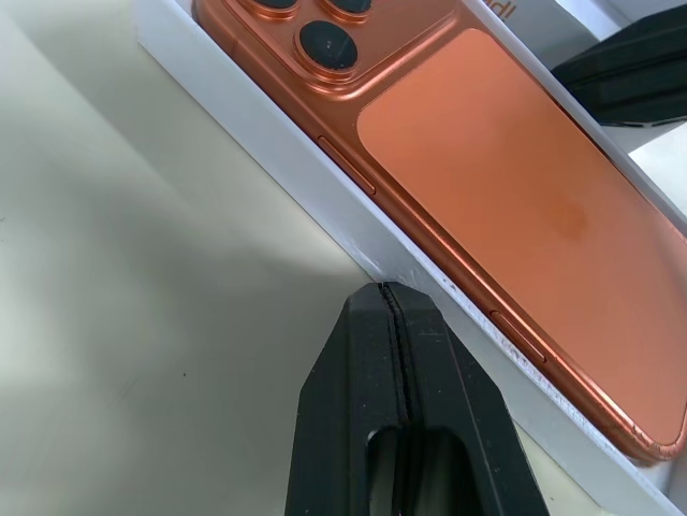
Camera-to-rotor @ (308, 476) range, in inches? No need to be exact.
No rotor in view

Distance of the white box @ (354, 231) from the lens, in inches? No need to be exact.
4

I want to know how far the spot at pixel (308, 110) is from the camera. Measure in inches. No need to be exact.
3

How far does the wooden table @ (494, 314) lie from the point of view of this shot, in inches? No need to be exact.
Not visible

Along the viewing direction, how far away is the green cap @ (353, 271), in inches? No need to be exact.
Green cap not found

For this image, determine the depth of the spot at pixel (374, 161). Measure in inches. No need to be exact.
4

